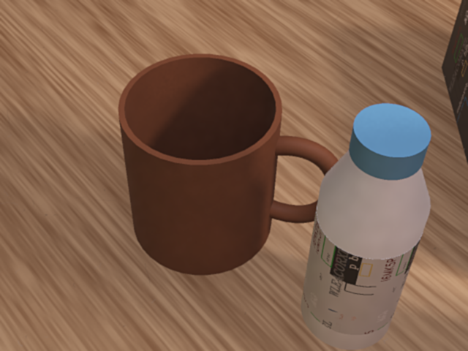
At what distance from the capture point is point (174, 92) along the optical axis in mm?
390

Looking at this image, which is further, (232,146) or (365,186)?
(232,146)

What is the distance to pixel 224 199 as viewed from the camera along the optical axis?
1.134 feet

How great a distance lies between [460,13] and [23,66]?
300mm

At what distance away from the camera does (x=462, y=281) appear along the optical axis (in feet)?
1.281

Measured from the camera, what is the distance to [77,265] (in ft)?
1.288

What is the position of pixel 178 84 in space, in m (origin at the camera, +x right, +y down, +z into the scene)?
(-0.030, -0.049, 0.387)

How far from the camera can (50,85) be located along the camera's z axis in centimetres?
49.1

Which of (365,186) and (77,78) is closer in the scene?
(365,186)

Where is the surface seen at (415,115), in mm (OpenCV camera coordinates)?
(72, -24, 285)

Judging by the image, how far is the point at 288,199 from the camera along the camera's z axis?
0.427 metres

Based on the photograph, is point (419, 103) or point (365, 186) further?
point (419, 103)

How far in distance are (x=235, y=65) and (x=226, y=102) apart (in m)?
0.029

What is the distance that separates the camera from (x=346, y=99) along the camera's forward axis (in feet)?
1.600

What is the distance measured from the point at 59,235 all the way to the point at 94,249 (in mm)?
23

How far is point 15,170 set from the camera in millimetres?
438
